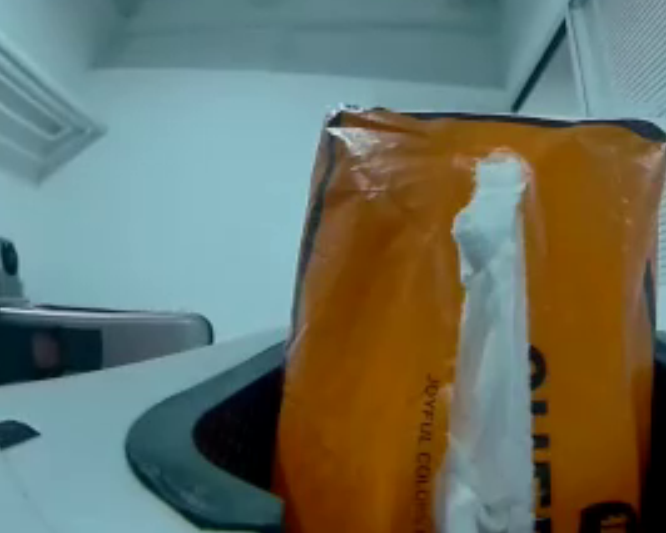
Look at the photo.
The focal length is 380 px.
Measured from the camera, the spot at pixel x=284, y=106 is 2.3 meters away.
Of the pair the spot at pixel x=324, y=451 and the spot at pixel x=249, y=31, the one farther out is the spot at pixel x=249, y=31.
In this image, the depth of the spot at pixel x=394, y=93 is roughly 2.2 meters.
From the viewpoint of this photo, the spot at pixel x=254, y=248 is 2.3 meters away.
In the depth comparison of the spot at pixel x=569, y=329 and the spot at pixel x=136, y=118, the closer one is the spot at pixel x=569, y=329.
